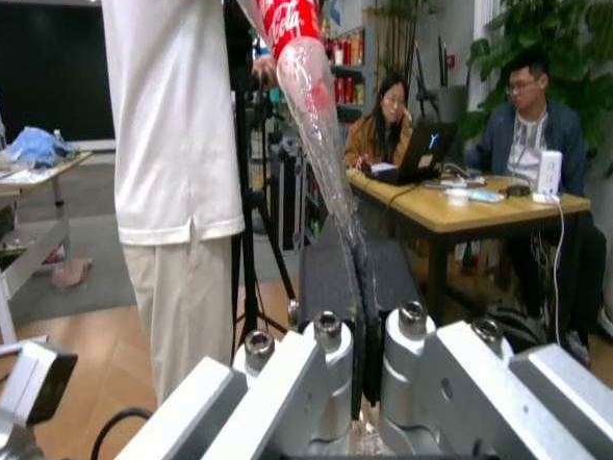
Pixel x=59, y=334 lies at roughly 6.7 feet from the camera.
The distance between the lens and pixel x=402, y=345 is 0.3 feet.
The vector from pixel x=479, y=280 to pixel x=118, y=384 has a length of 7.4 feet.
